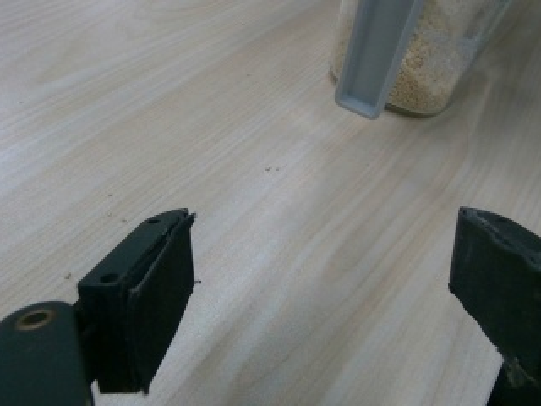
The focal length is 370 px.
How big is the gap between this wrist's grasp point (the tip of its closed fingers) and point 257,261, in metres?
0.04

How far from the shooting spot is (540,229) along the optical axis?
156mm

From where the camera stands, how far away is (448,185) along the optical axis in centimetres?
16.7

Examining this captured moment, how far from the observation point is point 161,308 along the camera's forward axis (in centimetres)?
7.8

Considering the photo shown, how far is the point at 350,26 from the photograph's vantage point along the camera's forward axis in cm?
17.5

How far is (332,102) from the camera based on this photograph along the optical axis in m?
0.20

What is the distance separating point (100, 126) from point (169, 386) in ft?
0.40

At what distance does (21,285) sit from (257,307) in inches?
3.29

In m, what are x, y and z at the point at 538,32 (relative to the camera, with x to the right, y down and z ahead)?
(0.193, -0.122, 0.249)

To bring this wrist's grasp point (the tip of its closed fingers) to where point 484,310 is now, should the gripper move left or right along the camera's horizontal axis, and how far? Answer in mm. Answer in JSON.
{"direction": "right", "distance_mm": 31}

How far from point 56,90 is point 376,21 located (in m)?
0.16

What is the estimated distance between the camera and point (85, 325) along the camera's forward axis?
0.07 m

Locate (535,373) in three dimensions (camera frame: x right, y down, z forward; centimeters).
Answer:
(4.9, 3.1, 6.4)

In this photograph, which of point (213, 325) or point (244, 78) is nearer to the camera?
point (213, 325)

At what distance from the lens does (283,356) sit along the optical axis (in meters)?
0.12

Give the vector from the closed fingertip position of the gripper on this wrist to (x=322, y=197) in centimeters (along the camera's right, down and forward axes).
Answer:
(0.6, -1.0, 4.8)

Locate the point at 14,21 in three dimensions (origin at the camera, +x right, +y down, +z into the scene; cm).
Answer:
(-14.8, -10.5, 22.2)

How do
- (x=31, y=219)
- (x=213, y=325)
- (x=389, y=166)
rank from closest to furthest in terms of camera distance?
(x=213, y=325), (x=31, y=219), (x=389, y=166)

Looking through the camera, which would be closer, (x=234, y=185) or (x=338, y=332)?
(x=338, y=332)

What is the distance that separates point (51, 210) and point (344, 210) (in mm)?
119

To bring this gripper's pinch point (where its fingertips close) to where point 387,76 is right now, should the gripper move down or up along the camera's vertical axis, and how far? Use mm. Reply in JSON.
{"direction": "up", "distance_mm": 57}

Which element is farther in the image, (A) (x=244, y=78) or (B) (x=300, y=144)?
(A) (x=244, y=78)

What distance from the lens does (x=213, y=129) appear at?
0.18 metres

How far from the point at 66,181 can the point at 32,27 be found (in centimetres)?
12.1

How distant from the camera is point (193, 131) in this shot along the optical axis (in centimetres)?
18.0

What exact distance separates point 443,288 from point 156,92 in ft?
0.54

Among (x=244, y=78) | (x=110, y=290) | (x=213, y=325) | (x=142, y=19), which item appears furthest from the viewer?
(x=142, y=19)
